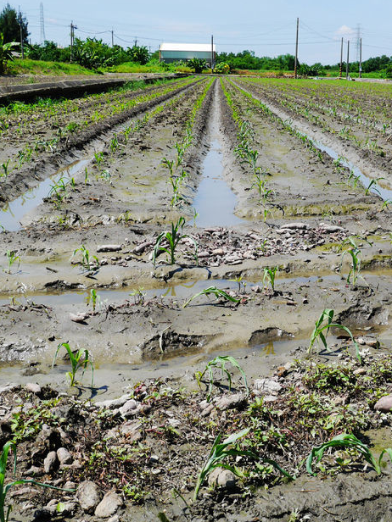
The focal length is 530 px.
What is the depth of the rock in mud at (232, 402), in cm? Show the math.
Edges: (214, 403), (246, 397)
True span ~ 19.3 cm
Apparent span = sqrt((246 - 214)**2 + (403 - 397)**2) = 33 px
Distance from the camera = focal length * true span / apparent span = 530 * 19.3 / 33 = 310.0 cm
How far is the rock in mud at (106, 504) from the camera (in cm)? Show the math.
Edges: (117, 493), (98, 518)
True span ~ 14.0 cm
Apparent span = sqrt((117 - 98)**2 + (518 - 493)**2) = 31 px
Distance from the camera = focal length * true span / apparent span = 530 * 14.0 / 31 = 239.4 cm
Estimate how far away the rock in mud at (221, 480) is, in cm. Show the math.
Edges: (207, 479), (236, 479)
True span ~ 14.1 cm
Apparent span = 236 - 207 = 29 px
Distance from the camera = focal length * true span / apparent span = 530 * 14.1 / 29 = 257.7 cm
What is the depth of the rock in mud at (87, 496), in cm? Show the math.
Edges: (89, 480), (89, 512)
True span ~ 14.7 cm
Apparent span = 512 - 480 = 32 px
Distance from the camera = focal length * true span / apparent span = 530 * 14.7 / 32 = 243.5 cm
